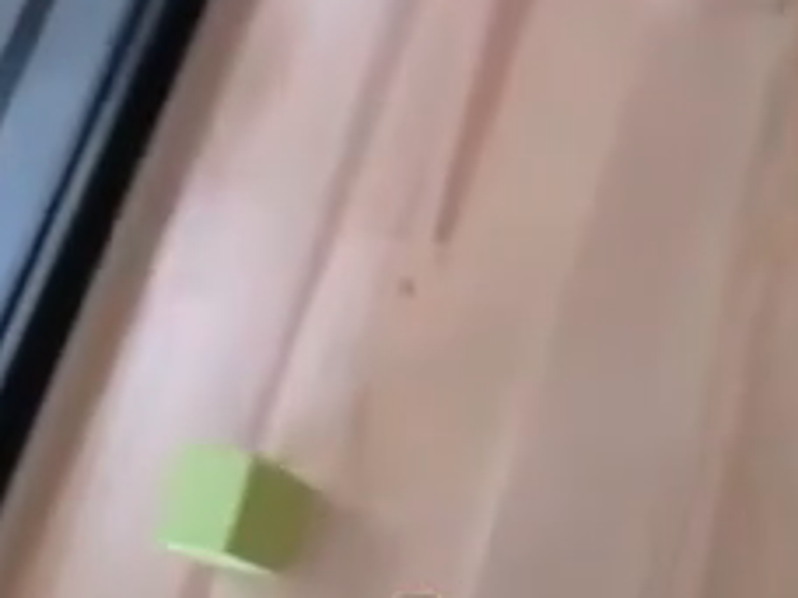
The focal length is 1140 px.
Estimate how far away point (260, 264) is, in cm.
38.4
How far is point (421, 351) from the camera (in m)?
0.35
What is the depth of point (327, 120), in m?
0.40
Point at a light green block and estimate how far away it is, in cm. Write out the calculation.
Location: (229, 508)
Edges: (163, 486), (309, 535)
Size in pixels = √((309 - 163)² + (535 - 486)²) = 154 px
Real size ≈ 4.7 cm
Depth = focal length · real size / size in pixels = 1140 · 4.7 / 154 = 34.8 cm
